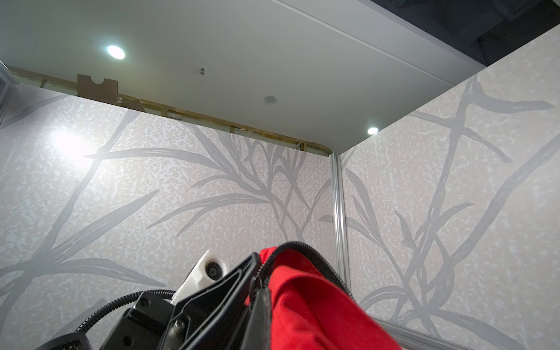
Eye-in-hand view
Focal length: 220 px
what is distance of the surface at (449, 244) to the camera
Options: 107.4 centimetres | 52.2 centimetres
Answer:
52.2 centimetres
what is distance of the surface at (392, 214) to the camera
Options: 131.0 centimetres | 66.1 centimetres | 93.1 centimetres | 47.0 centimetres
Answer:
66.1 centimetres
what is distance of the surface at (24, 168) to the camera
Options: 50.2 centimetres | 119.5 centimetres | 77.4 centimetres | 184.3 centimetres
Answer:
50.2 centimetres
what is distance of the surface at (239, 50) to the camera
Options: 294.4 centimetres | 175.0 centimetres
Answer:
175.0 centimetres
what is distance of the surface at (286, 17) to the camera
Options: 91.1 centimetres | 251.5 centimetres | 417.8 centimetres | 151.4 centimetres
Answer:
151.4 centimetres
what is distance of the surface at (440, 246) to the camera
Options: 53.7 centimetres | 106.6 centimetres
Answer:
53.7 centimetres
